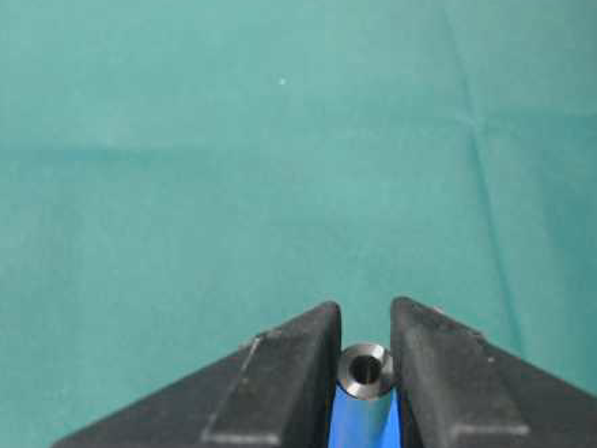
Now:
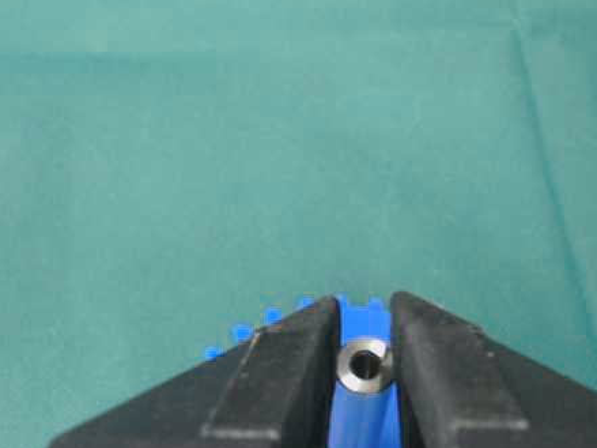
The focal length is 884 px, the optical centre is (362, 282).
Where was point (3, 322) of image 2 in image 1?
[20, 383]
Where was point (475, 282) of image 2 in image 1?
hidden
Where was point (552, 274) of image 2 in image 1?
[500, 344]
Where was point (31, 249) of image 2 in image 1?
[45, 319]
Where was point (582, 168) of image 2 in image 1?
[527, 250]
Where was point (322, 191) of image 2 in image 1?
[301, 269]
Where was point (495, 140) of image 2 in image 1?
[452, 226]
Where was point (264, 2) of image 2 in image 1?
[252, 101]
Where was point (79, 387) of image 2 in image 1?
hidden
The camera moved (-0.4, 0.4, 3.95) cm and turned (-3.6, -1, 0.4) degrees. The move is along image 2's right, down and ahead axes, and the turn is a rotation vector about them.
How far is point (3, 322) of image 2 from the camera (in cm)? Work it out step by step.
Same point in image 1: (20, 383)
Lens distortion: small
Without the rotation = (20, 383) rotated by (3.6, 1, -0.4) degrees = (40, 329)
Disparity in x = 40 − 3 = 37 px
Pixels from centre = 40 − 362 = -322 px
Depth = (focal length × move right − pixels from centre × move ahead) ÷ disparity = (884 × (-0.4) − (-322) × 3.95) ÷ 37 = (-353.6 − (-1271.9)) ÷ 37 = 918.3 ÷ 37 = 24.8 cm
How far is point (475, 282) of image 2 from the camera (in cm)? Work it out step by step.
Same point in image 1: hidden, so can't triangulate
Depth by eye ≈ 26.0 cm
